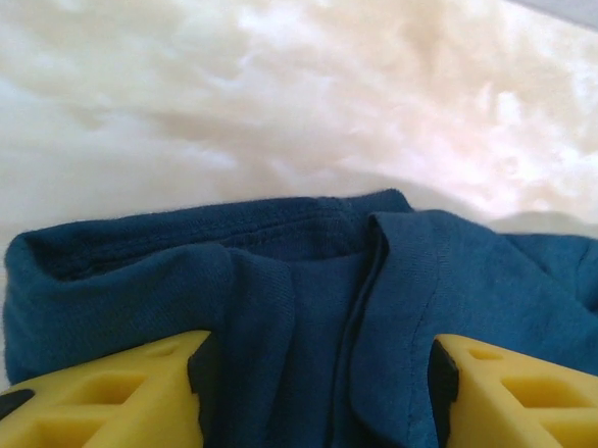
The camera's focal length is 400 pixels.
Q1. What is the depth gap between the gripper fingertips and the navy cloth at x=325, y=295, along the approach direction only, in mm? Leave out the unit.
A1. 19

Q2. What's the planar correction from the current tool axis to the navy cloth, in mm? Leave out the unit. Use signs: + is right and down.
A2. (0, -2)

